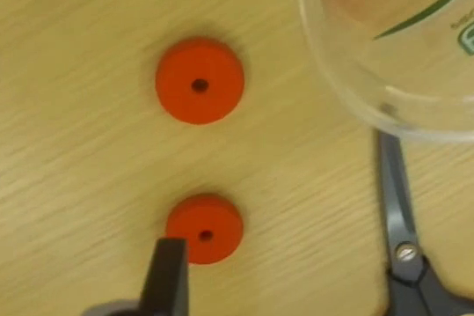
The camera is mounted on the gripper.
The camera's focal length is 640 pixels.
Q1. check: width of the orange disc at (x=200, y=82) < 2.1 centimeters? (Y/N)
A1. N

